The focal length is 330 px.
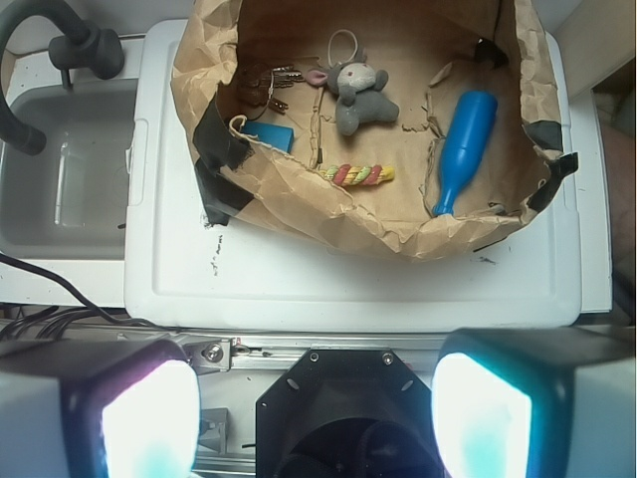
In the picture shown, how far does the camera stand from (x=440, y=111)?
294mm

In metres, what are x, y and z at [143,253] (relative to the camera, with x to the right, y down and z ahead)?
(-0.144, 0.009, 0.294)

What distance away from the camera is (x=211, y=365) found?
0.934 ft

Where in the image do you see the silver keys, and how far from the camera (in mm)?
(267,81), 300 mm

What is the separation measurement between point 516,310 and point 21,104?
54.8 cm

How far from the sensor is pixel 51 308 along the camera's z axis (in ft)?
0.980

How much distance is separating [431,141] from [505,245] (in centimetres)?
11.3

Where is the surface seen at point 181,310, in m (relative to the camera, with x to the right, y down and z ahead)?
(-0.107, 0.059, 0.289)

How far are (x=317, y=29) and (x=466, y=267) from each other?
25.4cm

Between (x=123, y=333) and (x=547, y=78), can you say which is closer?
(x=547, y=78)

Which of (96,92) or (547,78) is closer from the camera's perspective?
(547,78)

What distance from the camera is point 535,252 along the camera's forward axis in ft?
0.928

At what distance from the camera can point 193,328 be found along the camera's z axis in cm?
29.1

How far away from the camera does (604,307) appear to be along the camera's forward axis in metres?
0.278

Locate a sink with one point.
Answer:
(70, 169)

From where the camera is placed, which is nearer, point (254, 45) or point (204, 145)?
point (204, 145)

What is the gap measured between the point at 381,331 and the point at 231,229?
0.159 metres

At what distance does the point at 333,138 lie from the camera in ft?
0.975

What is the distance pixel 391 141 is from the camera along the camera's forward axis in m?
0.297
